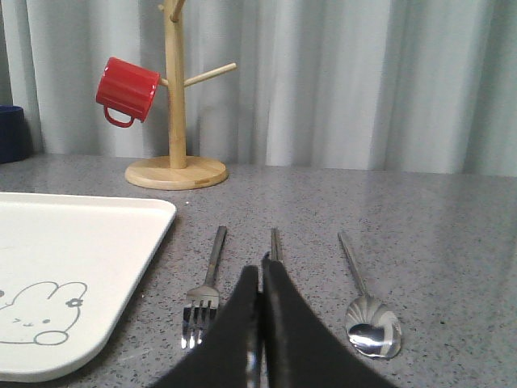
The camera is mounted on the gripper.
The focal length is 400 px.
To extend this photo's scene beyond the gripper, continuing away from the fork seen at column 199, row 311, should I add canvas on the left or right edge?
1. left
2. right
2.
A card covers exactly one half of the image, right or left. Which half must it be if the part of the white plate seen at column 76, row 254 is hidden?
1. left
2. right
1.
Suppose a fan blew on the spoon seen at column 372, row 326 from the side that faces the centre of the picture. Which way would it get pushed, left or right?
1. left
2. right
2.
If you edit the photo so the fork seen at column 199, row 311 and the spoon seen at column 372, row 326 trade places, would the fork seen at column 199, row 311 then be on the left or right of the spoon seen at column 372, row 326?
1. right
2. left
1.
